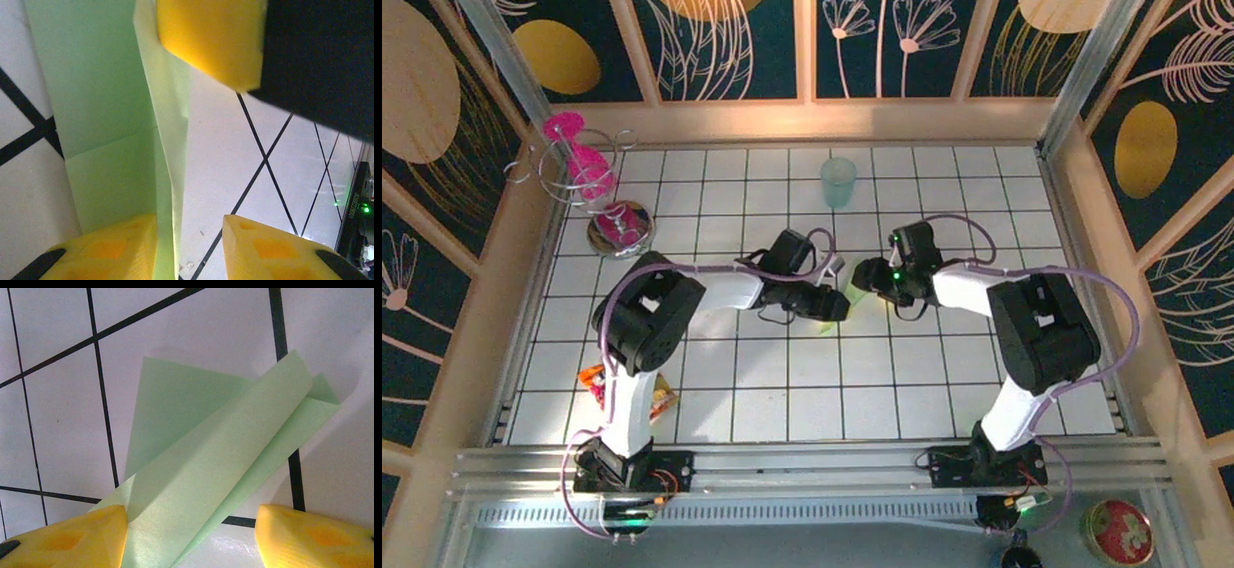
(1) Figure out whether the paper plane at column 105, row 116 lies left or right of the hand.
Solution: Left
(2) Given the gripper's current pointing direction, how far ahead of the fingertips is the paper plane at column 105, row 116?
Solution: Approx. 1.2 centimetres
